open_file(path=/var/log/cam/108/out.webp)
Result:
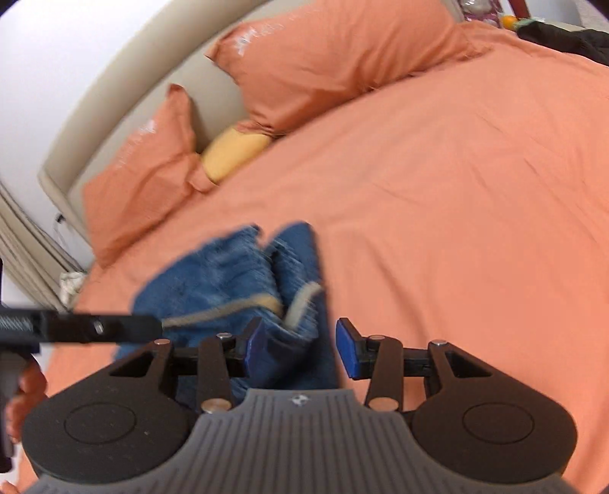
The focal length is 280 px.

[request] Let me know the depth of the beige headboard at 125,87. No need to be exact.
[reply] The z-distance from the camera to the beige headboard at 125,87 is 81 cm.
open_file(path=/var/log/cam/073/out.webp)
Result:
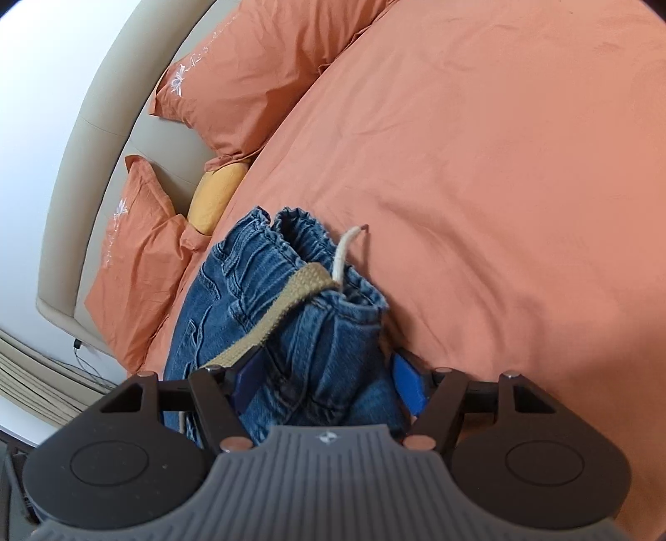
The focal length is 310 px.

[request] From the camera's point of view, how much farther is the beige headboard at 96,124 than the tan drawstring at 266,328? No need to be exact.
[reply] Seen from the camera, the beige headboard at 96,124 lies further off than the tan drawstring at 266,328 by about 59 cm.
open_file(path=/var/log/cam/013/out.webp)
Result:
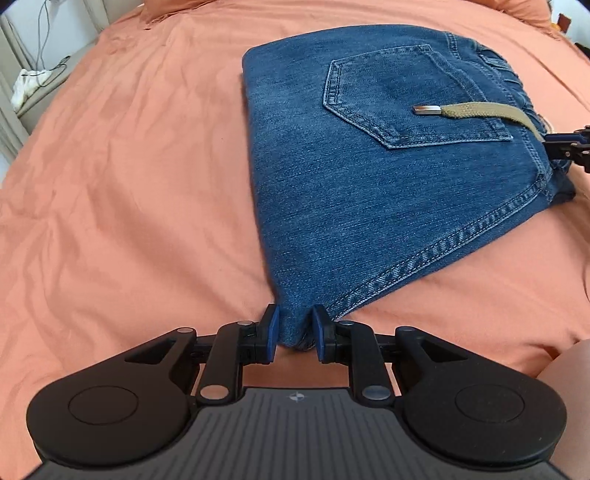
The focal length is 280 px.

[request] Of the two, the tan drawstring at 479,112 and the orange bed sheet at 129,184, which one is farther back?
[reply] Between the orange bed sheet at 129,184 and the tan drawstring at 479,112, the one that lies farther from the camera is the orange bed sheet.
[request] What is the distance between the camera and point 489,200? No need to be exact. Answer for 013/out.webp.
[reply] Along the camera's viewing axis, point 489,200 is 14 cm out.
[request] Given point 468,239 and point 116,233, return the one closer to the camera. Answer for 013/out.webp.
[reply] In the comparison between point 468,239 and point 116,233, the closer to the camera is point 468,239.
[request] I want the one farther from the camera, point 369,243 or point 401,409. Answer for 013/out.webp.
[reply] Checking point 369,243 against point 401,409, the farther from the camera turns out to be point 369,243.
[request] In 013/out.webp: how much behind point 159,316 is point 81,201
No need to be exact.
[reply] The distance from the camera to point 81,201 exceeds that to point 159,316 by 5 cm.
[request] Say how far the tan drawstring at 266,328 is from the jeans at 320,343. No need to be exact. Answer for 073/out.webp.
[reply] Measured in 3D, the distance from the tan drawstring at 266,328 to the jeans at 320,343 is 3 cm.
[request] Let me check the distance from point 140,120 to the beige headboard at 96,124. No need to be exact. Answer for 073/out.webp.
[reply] The 3D distance between point 140,120 and the beige headboard at 96,124 comes to 19 cm.
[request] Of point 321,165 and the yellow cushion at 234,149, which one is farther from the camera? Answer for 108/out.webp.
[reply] Of the yellow cushion at 234,149 and point 321,165, the more remote from the camera is the yellow cushion at 234,149.
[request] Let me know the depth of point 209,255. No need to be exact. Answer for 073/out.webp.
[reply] The z-distance from the camera to point 209,255 is 27 cm.
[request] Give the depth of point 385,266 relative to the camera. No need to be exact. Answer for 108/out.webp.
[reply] The range from the camera to point 385,266 is 24 cm.
